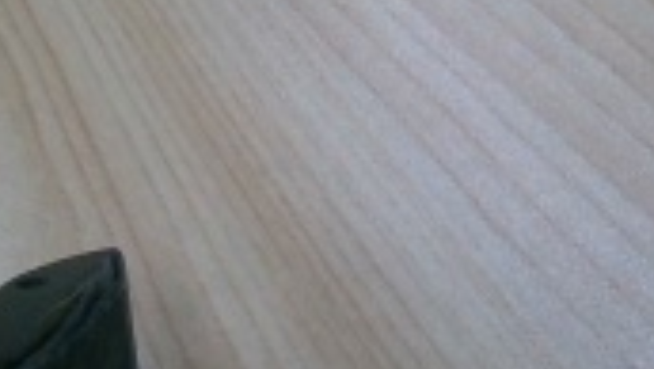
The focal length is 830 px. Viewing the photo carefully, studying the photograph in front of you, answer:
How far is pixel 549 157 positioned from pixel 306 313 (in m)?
0.04

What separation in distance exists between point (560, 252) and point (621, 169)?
0.02m

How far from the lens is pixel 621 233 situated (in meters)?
0.11

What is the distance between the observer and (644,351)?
9.8cm

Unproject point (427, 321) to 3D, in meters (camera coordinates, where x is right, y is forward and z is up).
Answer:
(0.013, 0.103, -0.017)

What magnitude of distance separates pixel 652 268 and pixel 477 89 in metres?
0.04

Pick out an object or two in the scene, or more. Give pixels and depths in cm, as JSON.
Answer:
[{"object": "desk", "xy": [477, 55], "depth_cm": 12.4}]

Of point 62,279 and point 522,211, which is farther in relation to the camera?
point 522,211

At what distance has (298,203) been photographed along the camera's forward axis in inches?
4.49

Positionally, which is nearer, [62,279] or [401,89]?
[62,279]

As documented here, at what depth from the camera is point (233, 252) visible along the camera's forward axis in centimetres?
11.1

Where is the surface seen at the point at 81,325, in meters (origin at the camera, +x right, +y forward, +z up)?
(-0.021, 0.073, -0.012)

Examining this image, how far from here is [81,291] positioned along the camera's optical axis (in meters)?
0.08

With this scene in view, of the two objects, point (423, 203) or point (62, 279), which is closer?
point (62, 279)

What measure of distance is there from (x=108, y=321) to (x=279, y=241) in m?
0.04

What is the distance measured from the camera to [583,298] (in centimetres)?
10.3

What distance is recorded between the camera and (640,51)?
0.12 metres

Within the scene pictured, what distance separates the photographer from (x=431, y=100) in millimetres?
121
